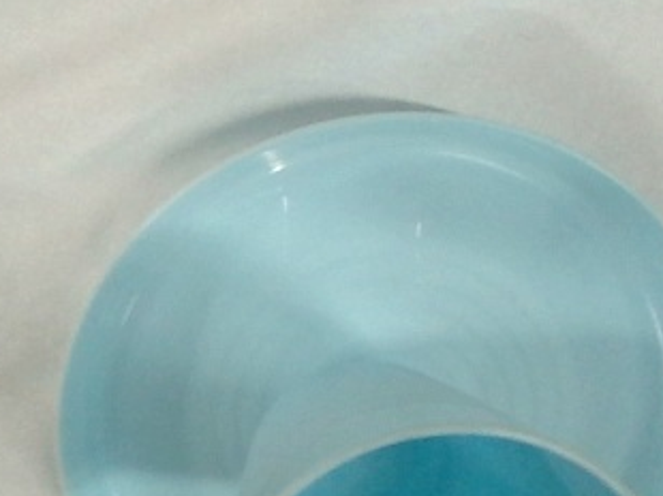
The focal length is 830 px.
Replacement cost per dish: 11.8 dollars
The spot at (86, 90) to the spot at (599, 370), how far? (Unit: m) No need to be exact. Answer in a sentence.

The spot at (86, 90) and the spot at (599, 370) are 0.16 m apart.

Is the plate @ (405, 274) more distant from the camera than 0.18 m?

yes

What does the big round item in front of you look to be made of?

Glazed ceramic, or possibly glossy plastic

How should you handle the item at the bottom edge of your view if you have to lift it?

Grip it gently and keep it level

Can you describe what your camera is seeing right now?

I see a glossy, round light blue dish on a pale surface, with the rim of a deeper blue, rounded item over it at the bottom of the view.

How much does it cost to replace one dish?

Replacing one dish costs 11.8 dollars.

Roughly how far is the plate @ (405, 274) from the spot at (69, 281) in the actual scene? (Unit: m) No need to be exact. Answer in a sentence.

A straight line from the plate @ (405, 274) to the spot at (69, 281) would be 0.09 m long.

